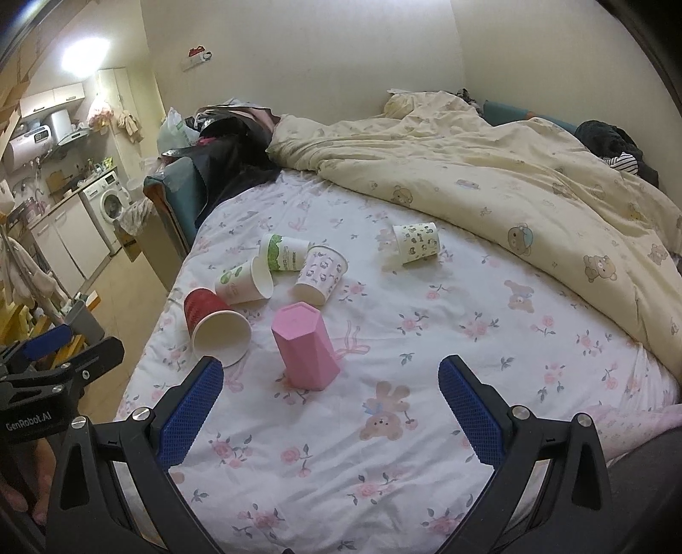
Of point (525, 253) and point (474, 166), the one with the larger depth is point (474, 166).
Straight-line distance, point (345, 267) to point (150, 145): 135.1 in.
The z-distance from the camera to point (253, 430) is 10.1 in.
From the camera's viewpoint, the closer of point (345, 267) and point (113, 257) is point (345, 267).
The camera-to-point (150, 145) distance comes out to 93.0 in.
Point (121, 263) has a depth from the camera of 71.9 in.
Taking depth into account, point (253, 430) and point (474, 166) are 29.6 in apart.
